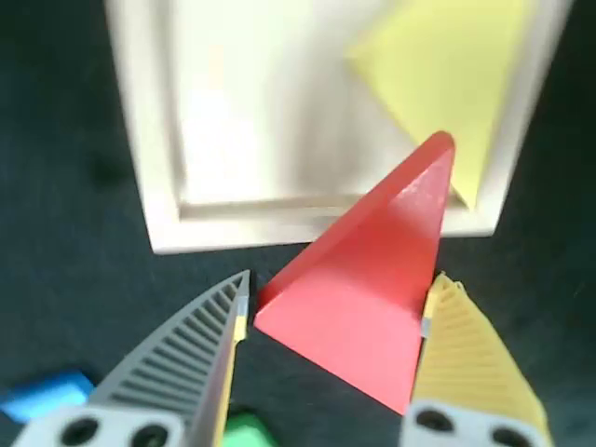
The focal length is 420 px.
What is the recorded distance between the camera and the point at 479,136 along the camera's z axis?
0.506 feet

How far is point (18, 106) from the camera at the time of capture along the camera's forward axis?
0.138 m

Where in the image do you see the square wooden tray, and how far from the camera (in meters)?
(155,168), 0.149 meters

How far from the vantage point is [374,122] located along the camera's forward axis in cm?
14.8

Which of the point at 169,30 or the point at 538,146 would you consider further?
the point at 538,146

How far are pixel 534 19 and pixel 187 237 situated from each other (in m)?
0.142

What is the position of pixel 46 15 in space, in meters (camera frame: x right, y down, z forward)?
(-0.077, -0.063, 0.128)

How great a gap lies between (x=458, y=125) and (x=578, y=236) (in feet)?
0.253

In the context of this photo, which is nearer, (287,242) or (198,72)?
(198,72)

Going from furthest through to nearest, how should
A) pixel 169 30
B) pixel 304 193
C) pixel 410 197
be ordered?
pixel 304 193, pixel 169 30, pixel 410 197

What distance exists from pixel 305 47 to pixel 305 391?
153 mm

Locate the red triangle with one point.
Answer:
(368,280)

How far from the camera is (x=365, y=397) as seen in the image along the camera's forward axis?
20.8 cm

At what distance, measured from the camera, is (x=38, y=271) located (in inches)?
6.41

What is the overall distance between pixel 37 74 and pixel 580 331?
0.818ft

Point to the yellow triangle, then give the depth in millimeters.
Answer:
(447, 65), 142 millimeters

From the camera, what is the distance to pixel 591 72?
149 millimetres

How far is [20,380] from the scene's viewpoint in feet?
0.608

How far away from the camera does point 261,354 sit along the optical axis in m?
0.191

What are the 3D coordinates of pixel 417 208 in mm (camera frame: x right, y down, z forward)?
(32, -4, 112)
